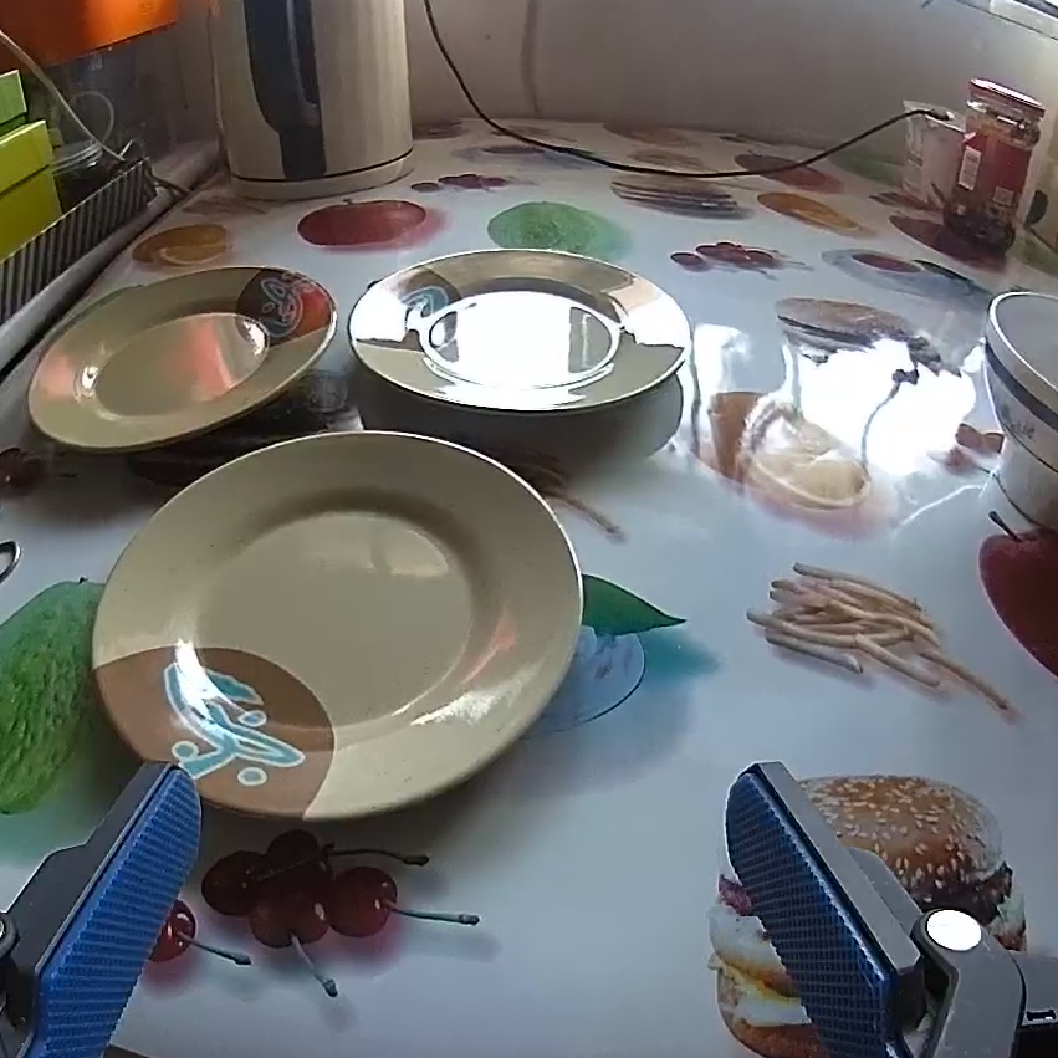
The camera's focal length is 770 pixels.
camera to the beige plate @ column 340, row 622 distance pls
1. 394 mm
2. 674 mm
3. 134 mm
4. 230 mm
4. 230 mm
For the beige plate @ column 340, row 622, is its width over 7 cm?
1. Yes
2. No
1. Yes
